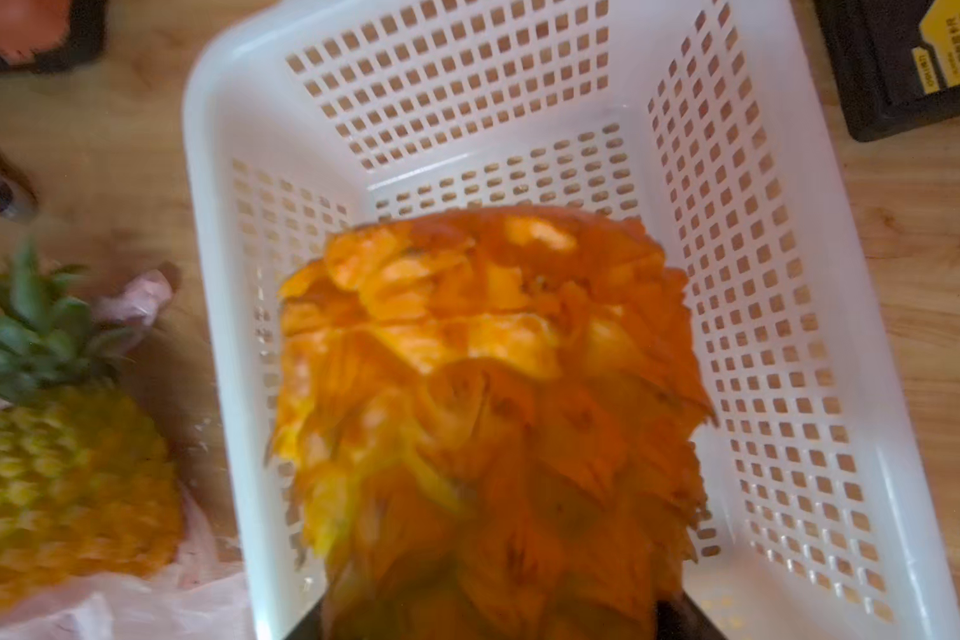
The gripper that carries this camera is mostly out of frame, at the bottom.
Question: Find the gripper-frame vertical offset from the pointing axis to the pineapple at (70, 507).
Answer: 92 mm down

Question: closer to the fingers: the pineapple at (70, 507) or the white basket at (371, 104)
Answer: The white basket

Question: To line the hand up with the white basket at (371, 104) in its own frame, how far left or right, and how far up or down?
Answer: 78 mm to the left, 101 mm up

